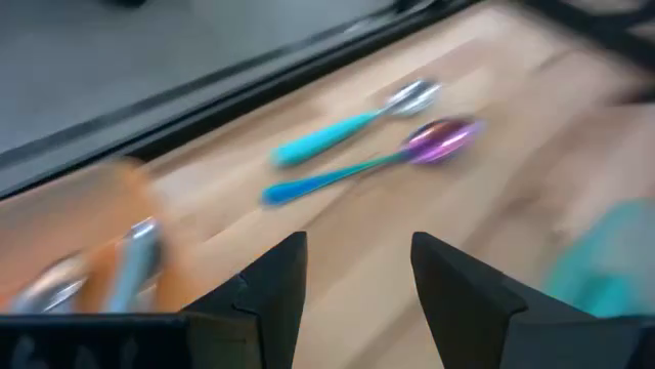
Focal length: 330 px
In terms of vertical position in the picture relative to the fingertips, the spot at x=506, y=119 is further up.
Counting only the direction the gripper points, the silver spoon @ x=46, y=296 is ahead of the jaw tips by 7.5 cm.
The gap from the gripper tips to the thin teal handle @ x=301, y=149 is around 19.5 cm.
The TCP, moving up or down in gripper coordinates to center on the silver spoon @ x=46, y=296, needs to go 8.1 cm down.
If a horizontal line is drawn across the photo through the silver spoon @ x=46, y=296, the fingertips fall above it.
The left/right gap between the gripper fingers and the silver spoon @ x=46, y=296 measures 19.1 cm left.
